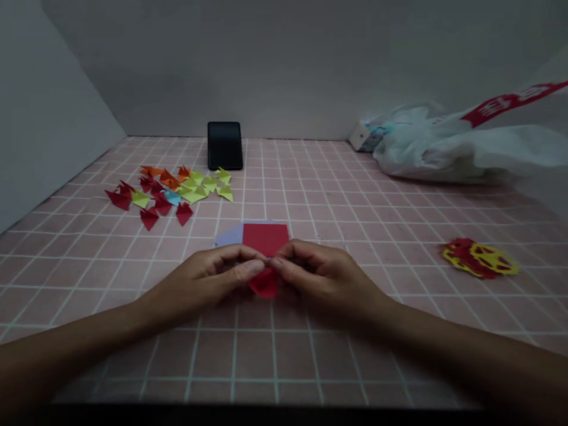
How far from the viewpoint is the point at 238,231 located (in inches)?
11.17

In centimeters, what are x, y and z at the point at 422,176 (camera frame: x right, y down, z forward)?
(26.7, -9.5, 43.0)

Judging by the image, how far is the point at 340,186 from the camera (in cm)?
41.6

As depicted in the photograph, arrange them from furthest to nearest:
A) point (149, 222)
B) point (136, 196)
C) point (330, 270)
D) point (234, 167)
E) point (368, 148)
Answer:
point (368, 148)
point (234, 167)
point (136, 196)
point (149, 222)
point (330, 270)

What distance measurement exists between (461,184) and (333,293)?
1.627 feet

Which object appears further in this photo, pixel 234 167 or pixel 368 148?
pixel 368 148

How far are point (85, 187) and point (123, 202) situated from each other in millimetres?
106

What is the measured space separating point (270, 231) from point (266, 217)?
0.145 ft

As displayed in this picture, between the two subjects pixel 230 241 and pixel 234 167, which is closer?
pixel 230 241

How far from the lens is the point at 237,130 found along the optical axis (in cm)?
42.8

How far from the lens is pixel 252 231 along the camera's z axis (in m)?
0.277

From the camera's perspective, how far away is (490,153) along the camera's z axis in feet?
1.162

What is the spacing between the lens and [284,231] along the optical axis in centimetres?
29.0

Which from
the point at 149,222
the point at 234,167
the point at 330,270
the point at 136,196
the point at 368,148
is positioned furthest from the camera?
the point at 368,148

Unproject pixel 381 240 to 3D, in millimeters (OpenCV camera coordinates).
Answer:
(149, 58, 325)

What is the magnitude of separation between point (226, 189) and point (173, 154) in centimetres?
22.3

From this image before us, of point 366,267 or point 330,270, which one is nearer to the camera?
point 330,270

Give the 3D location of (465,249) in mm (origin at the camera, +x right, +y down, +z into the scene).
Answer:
(267, 73, 335)

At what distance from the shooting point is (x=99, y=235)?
22.8 centimetres

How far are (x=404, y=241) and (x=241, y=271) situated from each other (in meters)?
0.281

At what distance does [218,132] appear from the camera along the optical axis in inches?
16.25

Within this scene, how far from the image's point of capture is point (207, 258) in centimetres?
16.4

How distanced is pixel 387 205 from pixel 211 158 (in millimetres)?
378
